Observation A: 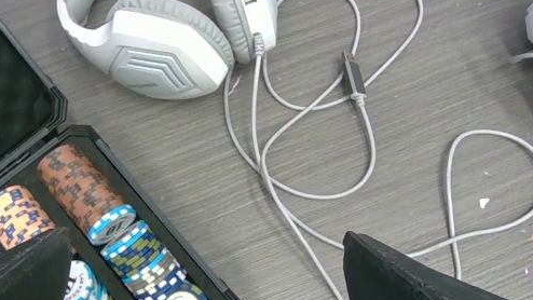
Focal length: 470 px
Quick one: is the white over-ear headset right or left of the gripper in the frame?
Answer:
left
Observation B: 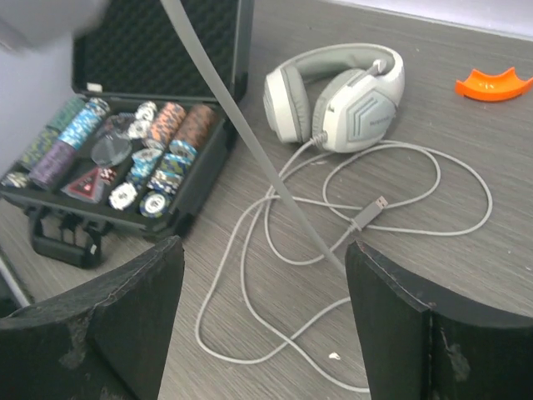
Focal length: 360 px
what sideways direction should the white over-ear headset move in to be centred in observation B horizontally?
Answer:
left
